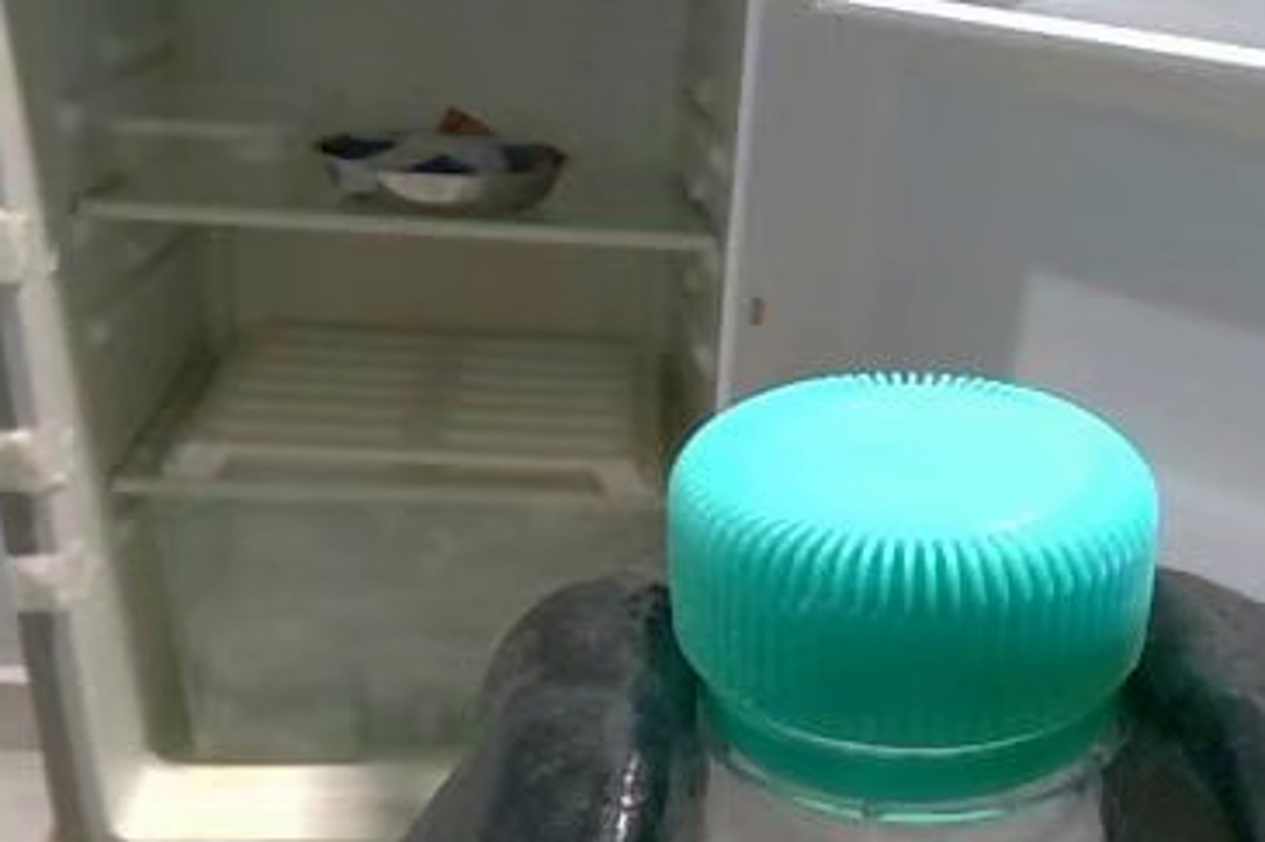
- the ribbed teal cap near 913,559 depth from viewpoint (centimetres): 7.3
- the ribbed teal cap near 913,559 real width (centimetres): 2.8
